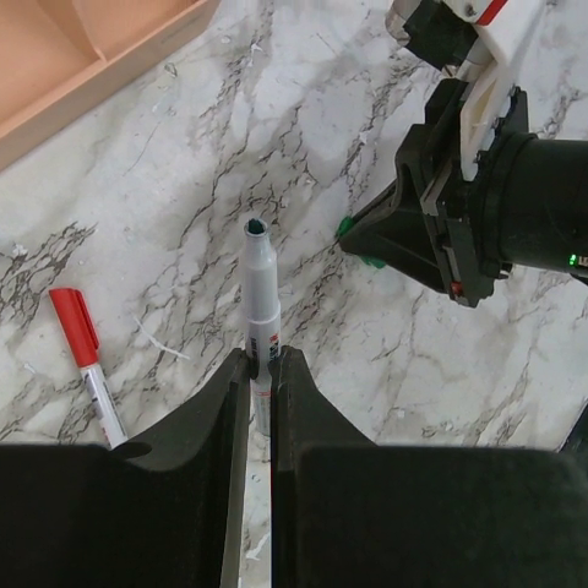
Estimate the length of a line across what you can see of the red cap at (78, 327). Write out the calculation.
True size ≈ 4.1 cm
Edge pixels: (63, 287), (93, 364)
Apparent size = √((93 - 63)² + (364 - 287)²) = 83 px
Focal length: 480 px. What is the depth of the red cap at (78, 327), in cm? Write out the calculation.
Distance from the camera = focal length · true size / apparent size = 480 · 4.1 / 83 = 23.7 cm
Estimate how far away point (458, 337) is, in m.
0.36
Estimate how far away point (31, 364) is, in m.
0.24
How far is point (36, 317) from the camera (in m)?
0.24
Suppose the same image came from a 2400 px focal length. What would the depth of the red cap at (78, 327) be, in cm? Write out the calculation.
Distance from the camera = focal length · true size / apparent size = 2400 · 4.1 / 83 = 118.6 cm
